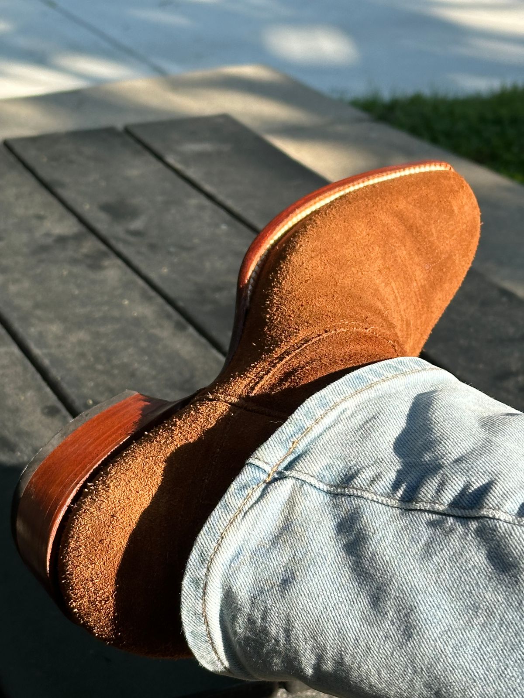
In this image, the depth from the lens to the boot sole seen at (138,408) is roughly 66.5 centimeters.
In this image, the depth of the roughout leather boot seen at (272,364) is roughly 64.6 centimeters.
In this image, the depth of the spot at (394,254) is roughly 75.9 centimeters.
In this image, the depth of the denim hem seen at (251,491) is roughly 55.1 centimeters.
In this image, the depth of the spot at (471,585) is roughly 50.1 centimeters.
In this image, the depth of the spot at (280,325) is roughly 67.6 centimeters.
